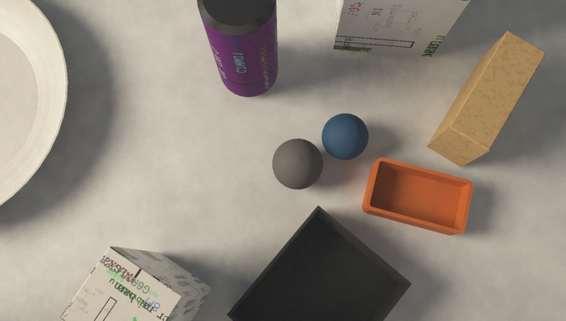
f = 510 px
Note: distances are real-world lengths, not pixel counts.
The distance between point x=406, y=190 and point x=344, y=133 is 8 cm.
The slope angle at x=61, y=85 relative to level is 41°.
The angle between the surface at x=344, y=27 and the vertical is 0°.
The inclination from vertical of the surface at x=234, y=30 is 45°.
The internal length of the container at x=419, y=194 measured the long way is 8 cm.
